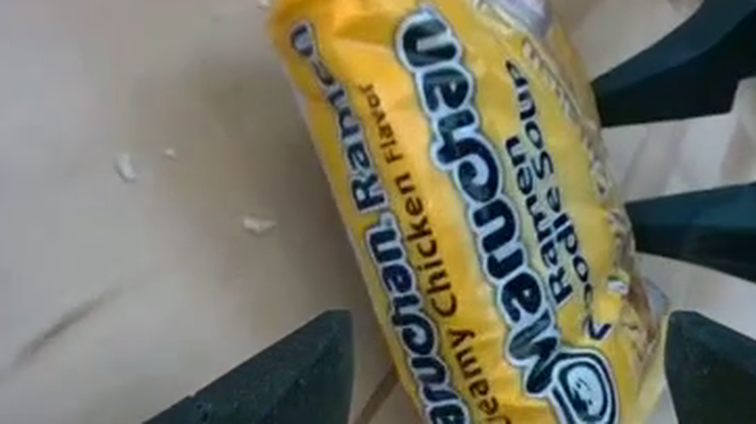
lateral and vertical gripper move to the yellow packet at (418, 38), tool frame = Left: 1.6cm and up: 4.4cm.
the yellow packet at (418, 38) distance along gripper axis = 3.9cm.
